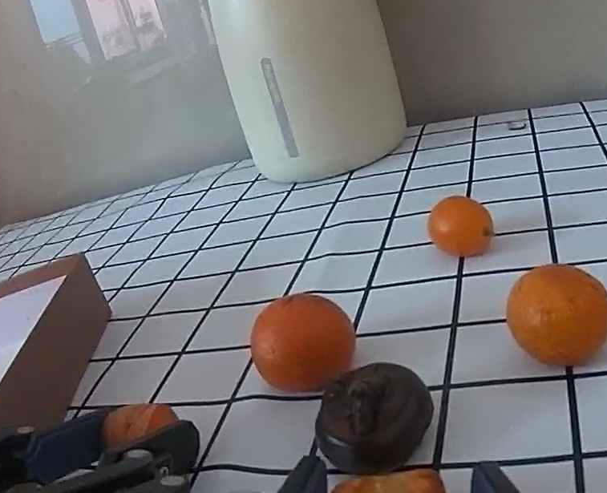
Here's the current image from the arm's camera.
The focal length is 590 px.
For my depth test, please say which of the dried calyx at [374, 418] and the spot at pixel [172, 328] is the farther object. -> The spot at pixel [172, 328]
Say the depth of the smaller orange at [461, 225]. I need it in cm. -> 28.8 centimetres
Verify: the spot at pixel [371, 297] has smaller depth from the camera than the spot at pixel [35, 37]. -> Yes
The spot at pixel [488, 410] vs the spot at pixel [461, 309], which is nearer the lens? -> The spot at pixel [488, 410]
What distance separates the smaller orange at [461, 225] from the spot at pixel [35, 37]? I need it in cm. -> 56.1 centimetres
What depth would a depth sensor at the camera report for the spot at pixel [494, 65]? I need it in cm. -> 49.7 centimetres
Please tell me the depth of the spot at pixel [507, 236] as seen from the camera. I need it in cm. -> 30.4 centimetres
